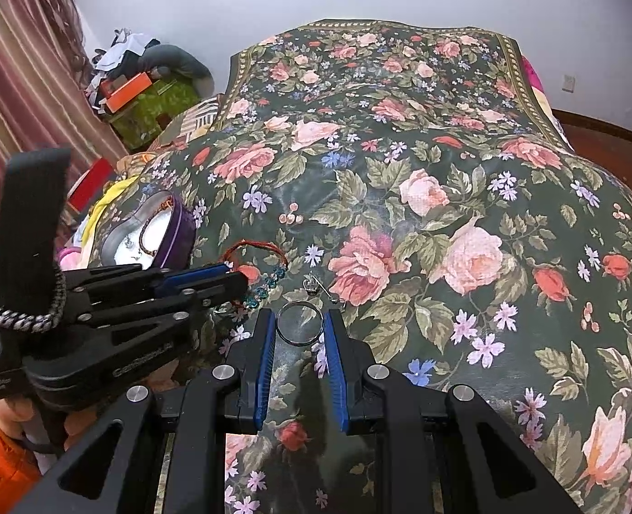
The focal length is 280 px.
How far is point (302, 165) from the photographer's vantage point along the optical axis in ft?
0.73

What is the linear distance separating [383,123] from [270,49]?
1.618 ft

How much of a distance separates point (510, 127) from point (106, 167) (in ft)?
4.68

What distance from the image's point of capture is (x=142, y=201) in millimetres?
309

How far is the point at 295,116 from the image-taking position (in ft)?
0.96

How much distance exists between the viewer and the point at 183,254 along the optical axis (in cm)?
22.3

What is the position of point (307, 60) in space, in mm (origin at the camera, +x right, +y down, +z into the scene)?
(-11, -469, 555)

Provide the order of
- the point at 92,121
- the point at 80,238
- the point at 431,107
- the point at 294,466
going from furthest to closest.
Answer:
1. the point at 92,121
2. the point at 80,238
3. the point at 431,107
4. the point at 294,466

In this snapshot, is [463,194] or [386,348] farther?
[463,194]

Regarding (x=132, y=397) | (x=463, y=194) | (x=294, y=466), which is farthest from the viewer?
(x=463, y=194)

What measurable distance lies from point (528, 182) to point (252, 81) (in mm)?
600

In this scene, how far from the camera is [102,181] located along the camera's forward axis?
95.7cm

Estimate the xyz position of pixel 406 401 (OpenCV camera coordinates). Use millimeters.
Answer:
(25, 39, 67)

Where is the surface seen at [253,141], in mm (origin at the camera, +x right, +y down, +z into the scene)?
(-64, -121, 275)

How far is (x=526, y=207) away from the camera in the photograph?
0.426 ft

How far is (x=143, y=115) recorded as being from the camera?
1.23 m

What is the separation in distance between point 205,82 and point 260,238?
1789 mm

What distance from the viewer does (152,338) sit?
10.1cm

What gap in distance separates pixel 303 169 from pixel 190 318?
5.88 inches

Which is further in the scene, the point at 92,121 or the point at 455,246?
the point at 92,121

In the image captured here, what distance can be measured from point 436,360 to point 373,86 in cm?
42.9

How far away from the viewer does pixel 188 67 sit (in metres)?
1.26

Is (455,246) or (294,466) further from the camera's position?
(455,246)
